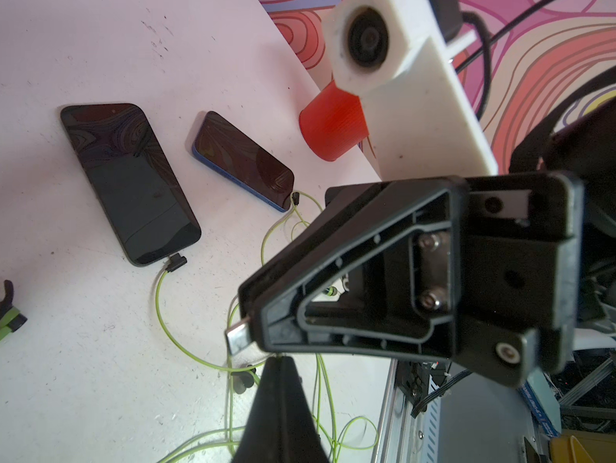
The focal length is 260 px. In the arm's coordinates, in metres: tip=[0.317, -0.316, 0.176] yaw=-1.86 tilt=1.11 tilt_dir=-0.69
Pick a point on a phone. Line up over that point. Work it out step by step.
Phone: at (113, 139)
Going straight down, the gripper lands at: (154, 377)
Error right in the image ≈ -0.078 m
Error up in the image ≈ 0.184 m
Image right, in the arm's axes = (cos(yaw), sin(yaw)) = (cos(-1.86), sin(-1.86)) = (-0.285, -0.958)
Image up, in the arm's axes = (-sin(yaw), cos(yaw)) = (0.958, -0.285)
Move = error right · image right + error up · image up = -0.078 · (-0.285, -0.958) + 0.184 · (0.958, -0.285) = (0.199, 0.022) m
New position = tip + move = (0.317, -0.316) + (0.199, 0.022) = (0.516, -0.294) m
Distance to move = √(0.199² + 0.022²) = 0.200 m
Lined up already (within 0.02 m)? 0.200 ≥ 0.02, so no
